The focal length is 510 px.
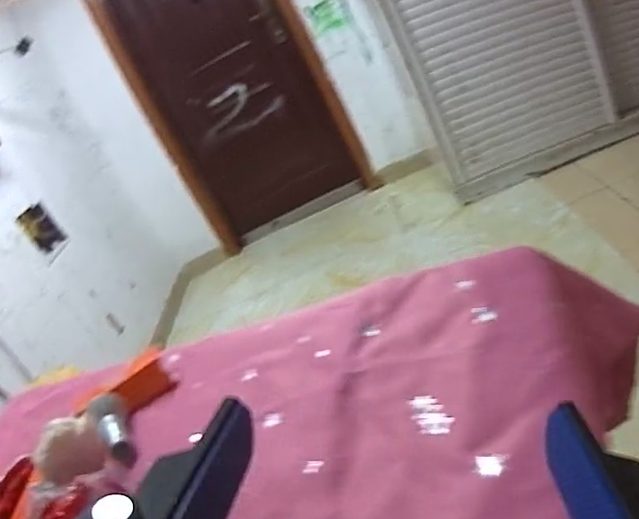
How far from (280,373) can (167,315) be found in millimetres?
2240

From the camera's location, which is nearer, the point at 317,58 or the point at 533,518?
the point at 533,518

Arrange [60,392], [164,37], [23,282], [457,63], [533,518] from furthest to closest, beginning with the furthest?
[164,37]
[457,63]
[23,282]
[60,392]
[533,518]

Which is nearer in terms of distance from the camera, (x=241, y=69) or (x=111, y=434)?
(x=111, y=434)

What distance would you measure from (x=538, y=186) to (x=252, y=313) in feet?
4.198

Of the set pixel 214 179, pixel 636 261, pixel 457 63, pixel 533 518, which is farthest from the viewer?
pixel 214 179

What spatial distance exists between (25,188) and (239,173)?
115.8 centimetres

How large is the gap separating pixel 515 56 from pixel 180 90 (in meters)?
1.606

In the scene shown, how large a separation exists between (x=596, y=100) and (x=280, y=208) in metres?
1.662

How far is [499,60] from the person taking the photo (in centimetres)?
172.7

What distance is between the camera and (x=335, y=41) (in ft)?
7.437

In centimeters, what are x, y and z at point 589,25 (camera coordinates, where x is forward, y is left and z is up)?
(162.4, -101.6, 94.9)

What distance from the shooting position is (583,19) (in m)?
1.622

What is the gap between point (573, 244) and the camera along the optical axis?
1.460 m

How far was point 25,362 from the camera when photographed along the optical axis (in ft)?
4.617

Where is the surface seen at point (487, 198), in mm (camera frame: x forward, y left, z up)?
(1958, -674, 252)

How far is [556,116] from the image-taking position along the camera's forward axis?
1820mm

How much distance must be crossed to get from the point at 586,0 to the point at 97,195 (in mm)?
2299

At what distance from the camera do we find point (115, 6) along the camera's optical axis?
7.172ft

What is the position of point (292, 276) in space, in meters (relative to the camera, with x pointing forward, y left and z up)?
(2.202, 0.118, -0.074)

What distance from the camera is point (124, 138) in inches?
96.58

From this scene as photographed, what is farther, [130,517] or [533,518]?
[533,518]

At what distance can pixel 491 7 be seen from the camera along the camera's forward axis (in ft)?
5.357
